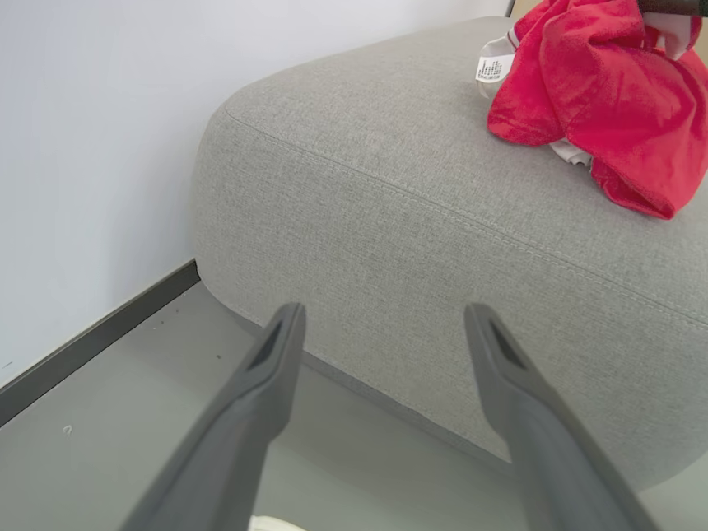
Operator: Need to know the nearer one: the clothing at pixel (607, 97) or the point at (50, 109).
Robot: clothing at pixel (607, 97)
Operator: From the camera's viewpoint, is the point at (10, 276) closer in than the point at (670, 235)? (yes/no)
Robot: no
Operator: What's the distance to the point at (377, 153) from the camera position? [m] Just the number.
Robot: 0.323
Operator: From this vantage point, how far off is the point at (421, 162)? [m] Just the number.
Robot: 0.314
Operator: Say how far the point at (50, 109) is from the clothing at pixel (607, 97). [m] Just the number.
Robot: 0.452
